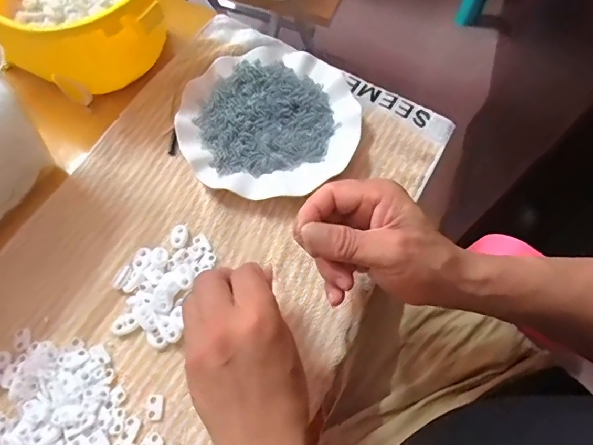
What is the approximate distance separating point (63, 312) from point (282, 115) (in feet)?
0.92

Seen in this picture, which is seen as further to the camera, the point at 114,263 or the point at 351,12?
the point at 351,12

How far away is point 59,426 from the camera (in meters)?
0.31

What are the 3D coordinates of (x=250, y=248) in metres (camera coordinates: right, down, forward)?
(-0.043, 0.024, 0.381)

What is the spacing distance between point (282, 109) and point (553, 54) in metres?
0.85

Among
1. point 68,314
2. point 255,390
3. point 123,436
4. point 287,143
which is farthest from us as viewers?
point 287,143

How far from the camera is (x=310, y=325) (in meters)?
0.35

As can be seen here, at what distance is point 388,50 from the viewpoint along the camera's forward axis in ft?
4.64

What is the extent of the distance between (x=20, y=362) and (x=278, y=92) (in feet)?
1.13

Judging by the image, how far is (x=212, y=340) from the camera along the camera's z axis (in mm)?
248

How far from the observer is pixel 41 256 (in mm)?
382

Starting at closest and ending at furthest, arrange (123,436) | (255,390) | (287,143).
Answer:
(255,390) < (123,436) < (287,143)

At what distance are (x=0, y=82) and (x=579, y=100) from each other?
1.15 meters

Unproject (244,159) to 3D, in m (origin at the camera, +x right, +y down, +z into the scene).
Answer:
(-0.052, -0.063, 0.407)

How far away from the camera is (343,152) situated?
40.6 cm

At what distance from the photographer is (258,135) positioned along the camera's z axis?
42.0 centimetres

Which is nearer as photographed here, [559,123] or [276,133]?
[276,133]

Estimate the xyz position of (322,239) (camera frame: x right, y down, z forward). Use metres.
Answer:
(0.017, 0.011, 0.271)

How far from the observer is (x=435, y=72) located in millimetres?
1426

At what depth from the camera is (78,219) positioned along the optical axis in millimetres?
394

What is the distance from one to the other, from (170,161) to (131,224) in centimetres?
7.6

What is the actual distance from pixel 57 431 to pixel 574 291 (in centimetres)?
40.4

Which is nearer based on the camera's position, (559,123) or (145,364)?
(145,364)
